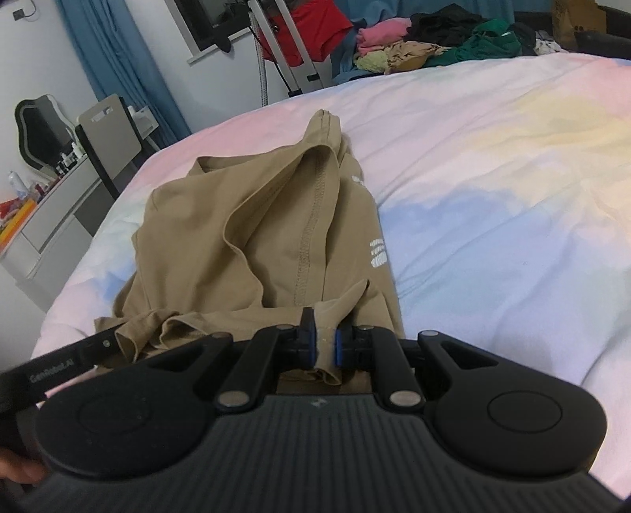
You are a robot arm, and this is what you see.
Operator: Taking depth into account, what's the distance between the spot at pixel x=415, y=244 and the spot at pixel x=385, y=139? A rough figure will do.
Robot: 15 cm
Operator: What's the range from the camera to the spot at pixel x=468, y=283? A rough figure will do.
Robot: 16 cm
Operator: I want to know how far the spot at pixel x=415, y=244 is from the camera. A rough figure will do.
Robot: 19 cm
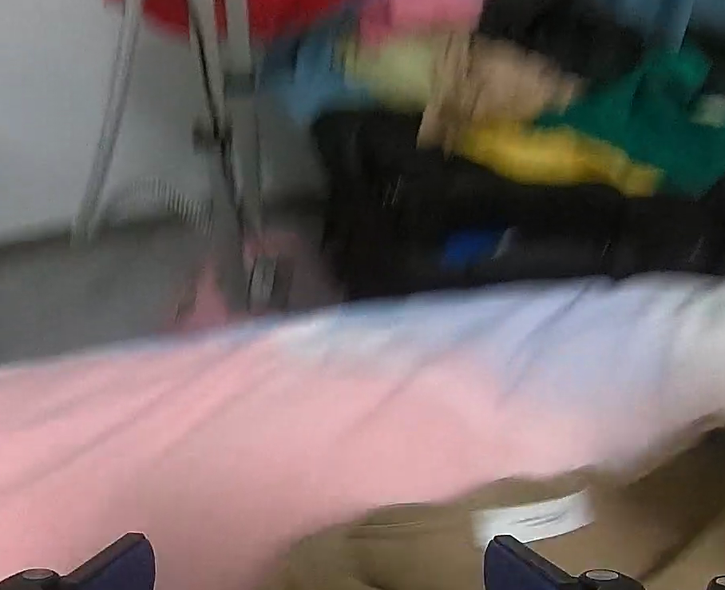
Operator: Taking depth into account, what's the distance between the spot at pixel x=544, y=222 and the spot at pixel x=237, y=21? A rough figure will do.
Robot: 51 cm
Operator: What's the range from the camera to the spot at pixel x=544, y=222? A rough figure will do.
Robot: 79 cm
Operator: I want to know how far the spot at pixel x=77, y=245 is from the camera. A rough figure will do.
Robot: 131 cm
